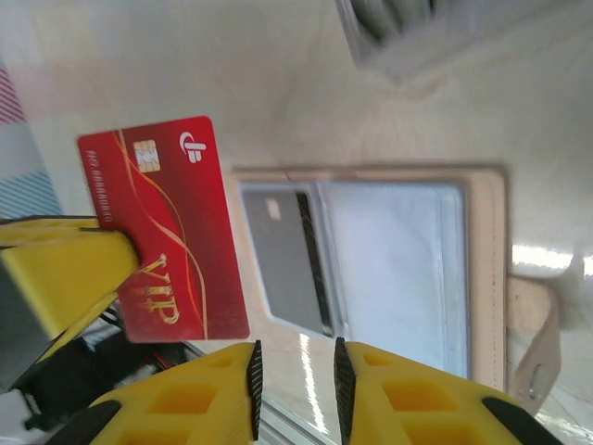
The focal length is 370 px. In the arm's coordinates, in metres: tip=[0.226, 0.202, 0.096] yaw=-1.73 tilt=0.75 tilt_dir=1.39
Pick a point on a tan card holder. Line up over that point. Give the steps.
Tan card holder: pixel (486, 269)
Going straight down, the gripper lands at: (438, 243)
Gap right in the image ~ 0.019 m
Gap up in the image ~ -0.006 m
Image right, in the arm's axes = (cos(yaw), sin(yaw)) = (cos(-1.73), sin(-1.73)) = (-0.159, -0.987)
Image up, in the arm's axes = (-sin(yaw), cos(yaw)) = (0.987, -0.159)
Move = gap right * image right + gap up * image up = 0.019 * (-0.159, -0.987) + (-0.006) * (0.987, -0.159) = (-0.009, -0.018) m
Goal = tip + move = (0.226, 0.202) + (-0.009, -0.018) = (0.217, 0.184) m
Length of the move = sqrt((-0.009)**2 + (-0.018)**2) = 0.02012 m
Lined up before moving (within 0.02 m)? 0.02012 >= 0.02, so no
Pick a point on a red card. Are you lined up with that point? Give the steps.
Red card: pixel (167, 232)
Going straight down, the gripper lands at: (438, 243)
Gap right in the image ~ -0.072 m
Gap up in the image ~ 0.011 m
Image right, in the arm's axes = (cos(yaw), sin(yaw)) = (cos(-1.73), sin(-1.73)) = (-0.159, -0.987)
Image up, in the arm's axes = (-sin(yaw), cos(yaw)) = (0.987, -0.159)
Move = gap right * image right + gap up * image up = -0.072 * (-0.159, -0.987) + 0.011 * (0.987, -0.159) = (0.022, 0.069) m
Goal = tip + move = (0.226, 0.202) + (0.022, 0.069) = (0.248, 0.271) m
Length of the move = sqrt(0.022**2 + 0.069**2) = 0.072 m
Lined up (within 0.02 m)? 0.072 >= 0.02, so no
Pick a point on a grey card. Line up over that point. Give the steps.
Grey card: pixel (278, 259)
Going straight down, the gripper lands at: (438, 243)
Gap right in the image ~ -0.093 m
Gap up in the image ~ -0.044 m
Image right, in the arm's axes = (cos(yaw), sin(yaw)) = (cos(-1.73), sin(-1.73)) = (-0.159, -0.987)
Image up, in the arm's axes = (-sin(yaw), cos(yaw)) = (0.987, -0.159)
Move = gap right * image right + gap up * image up = -0.093 * (-0.159, -0.987) + (-0.044) * (0.987, -0.159) = (-0.029, 0.099) m
Goal = tip + move = (0.226, 0.202) + (-0.029, 0.099) = (0.197, 0.301) m
Length of the move = sqrt((-0.029)**2 + 0.099**2) = 0.103 m
Lined up before moving (within 0.02 m)? 0.103 >= 0.02, so no
